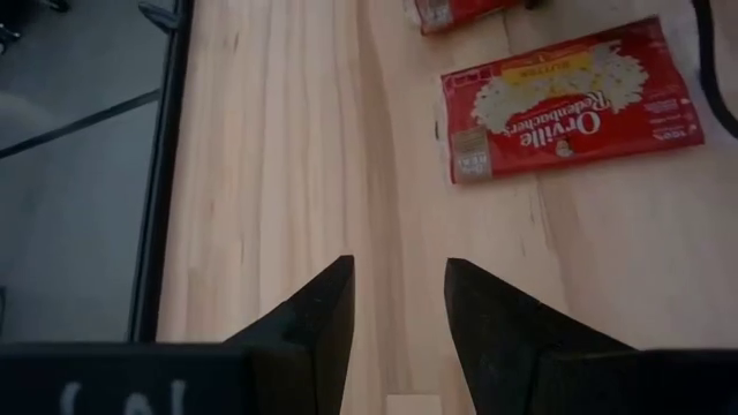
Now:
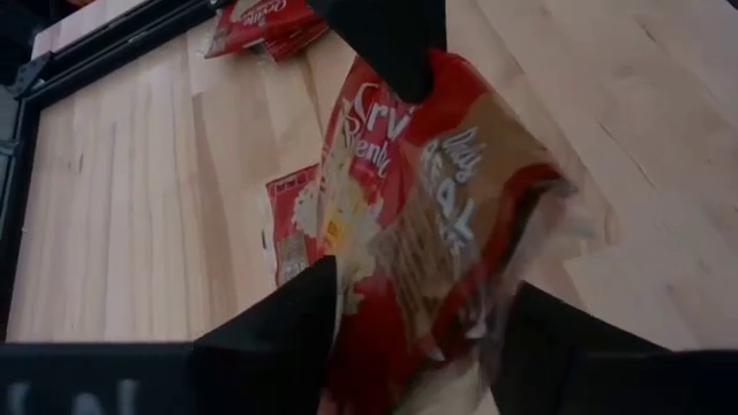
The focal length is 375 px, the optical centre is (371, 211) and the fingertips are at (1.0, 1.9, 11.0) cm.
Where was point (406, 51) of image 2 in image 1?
out of view
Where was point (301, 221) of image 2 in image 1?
[483, 116]
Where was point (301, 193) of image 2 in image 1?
[485, 88]
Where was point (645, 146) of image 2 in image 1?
out of view
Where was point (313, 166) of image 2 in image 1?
[500, 61]
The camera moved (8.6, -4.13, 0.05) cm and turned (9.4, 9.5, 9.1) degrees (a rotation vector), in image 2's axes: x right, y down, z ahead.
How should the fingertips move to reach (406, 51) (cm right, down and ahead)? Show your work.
Match in image 1: out of view, so can't triangulate
Estimated depth ≈ 9.5 cm
Right of the camera = (x − centre x) × depth ÷ focal length = (406 − 371) × 9.5 ÷ 375 = 0.9 cm
Down from the camera = (y − centre y) × depth ÷ focal length = (51 − 211) × 9.5 ÷ 375 = -4.1 cm
Offset = (right, down, depth) − fingertips = (0.9, -4.1, 9.5) − (1.0, 1.9, 11.0) = (-0.1, -6.0, -1.5) cm
Between the fingers? no
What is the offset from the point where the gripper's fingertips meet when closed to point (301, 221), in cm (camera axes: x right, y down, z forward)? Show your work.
Match in image 1: (483, 116)
Lens distortion: small
Corrected for the turn = (483, 116) rotated by (-9.4, -9.5, -9.1) degrees = (405, 171)
Shift in x = 405 − 301 = 104 px
Pixels from centre = 405 − 371 = 34 px
Depth = (focal length × move right − pixels from centre × move ahead) ÷ shift = (375 × 8.6 − 34 × 0.05) ÷ 104 = (3225 − 1.7) ÷ 104 = 3223.3 ÷ 104 = 31.0 cm
Right of the camera = (x − centre x) × depth ÷ focal length = (301 − 371) × 31.0 ÷ 375 = -5.8 cm
Down from the camera = (y − centre y) × depth ÷ focal length = (221 − 211) × 31.0 ÷ 375 = 0.8 cm
Offset = (right, down, depth) − fingertips = (-5.8, 0.8, 31.0) − (1.0, 1.9, 11.0) = (-6.8, -1.1, 20.0) cm
Between the fingers? no
